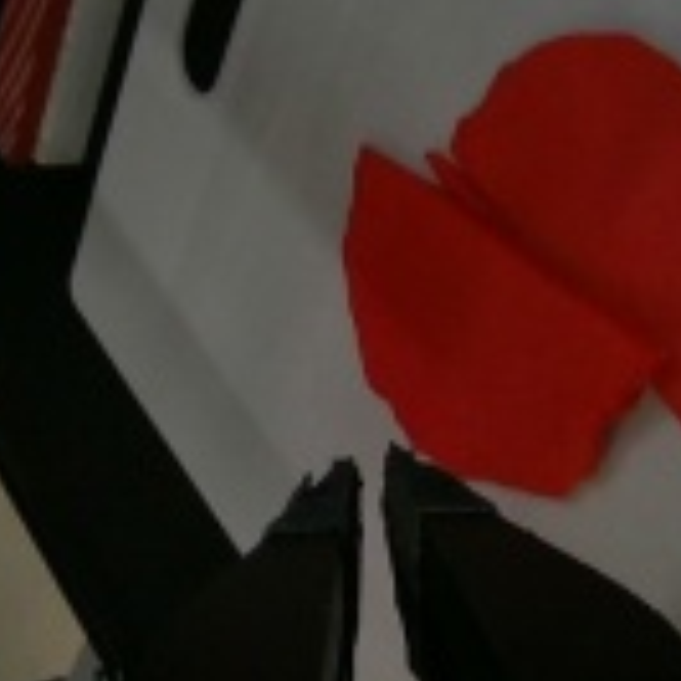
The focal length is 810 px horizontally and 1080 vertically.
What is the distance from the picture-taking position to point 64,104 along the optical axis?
1.141ft

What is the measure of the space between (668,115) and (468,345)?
0.072 metres

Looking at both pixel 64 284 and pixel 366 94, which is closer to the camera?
pixel 366 94

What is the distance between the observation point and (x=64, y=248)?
380 mm

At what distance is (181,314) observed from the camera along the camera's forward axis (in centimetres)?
32.8

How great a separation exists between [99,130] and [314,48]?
0.418 ft

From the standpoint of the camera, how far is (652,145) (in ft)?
0.670

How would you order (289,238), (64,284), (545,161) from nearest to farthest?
(545,161) < (289,238) < (64,284)

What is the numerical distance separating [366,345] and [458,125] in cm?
6.2

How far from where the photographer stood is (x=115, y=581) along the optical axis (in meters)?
0.381

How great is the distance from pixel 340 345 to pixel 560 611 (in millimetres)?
194

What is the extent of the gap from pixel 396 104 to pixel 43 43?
0.525 feet

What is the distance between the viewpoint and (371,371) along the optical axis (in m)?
0.266

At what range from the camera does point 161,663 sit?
8.1cm

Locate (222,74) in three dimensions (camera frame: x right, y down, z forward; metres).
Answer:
(-0.044, -0.074, 0.303)

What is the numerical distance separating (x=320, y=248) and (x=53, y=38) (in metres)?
0.138

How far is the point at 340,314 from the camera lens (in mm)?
277

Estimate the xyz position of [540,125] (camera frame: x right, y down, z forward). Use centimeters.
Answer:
(5.4, -4.4, 22.1)

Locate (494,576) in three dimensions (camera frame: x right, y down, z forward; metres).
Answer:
(0.018, 0.021, 0.096)

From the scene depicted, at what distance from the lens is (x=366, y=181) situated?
0.261 meters

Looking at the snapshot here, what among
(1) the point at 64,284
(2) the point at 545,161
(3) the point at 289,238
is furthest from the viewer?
(1) the point at 64,284

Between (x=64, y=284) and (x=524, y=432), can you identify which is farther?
(x=64, y=284)

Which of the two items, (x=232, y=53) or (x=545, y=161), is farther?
(x=232, y=53)
